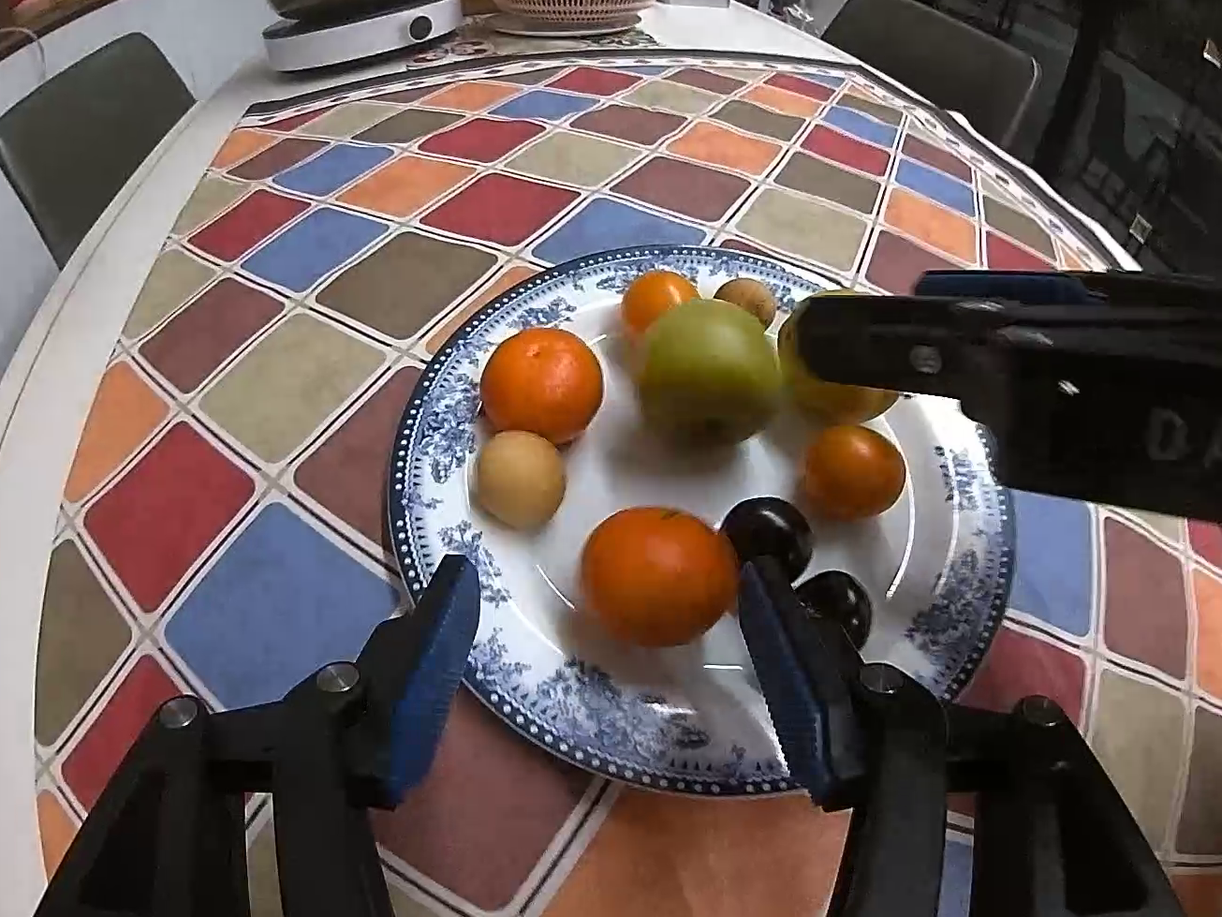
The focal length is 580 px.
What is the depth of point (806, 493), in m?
0.19
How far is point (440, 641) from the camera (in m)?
0.09
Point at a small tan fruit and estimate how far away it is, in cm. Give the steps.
Position in the image: (520, 479)
Edges: (476, 456), (561, 502)
Size in pixels = √((561 − 476)² + (502 − 456)²) = 97 px
Physical size ≈ 2.8 cm
Depth = focal length × physical size / size in pixels = 580 × 2.8 / 97 = 16.7 cm
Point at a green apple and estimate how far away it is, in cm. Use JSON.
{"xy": [710, 371], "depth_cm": 15.7}
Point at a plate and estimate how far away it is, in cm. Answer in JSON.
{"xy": [448, 441], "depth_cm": 18.5}
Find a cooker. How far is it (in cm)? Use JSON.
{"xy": [363, 34], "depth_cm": 46.1}
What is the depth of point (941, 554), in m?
0.17
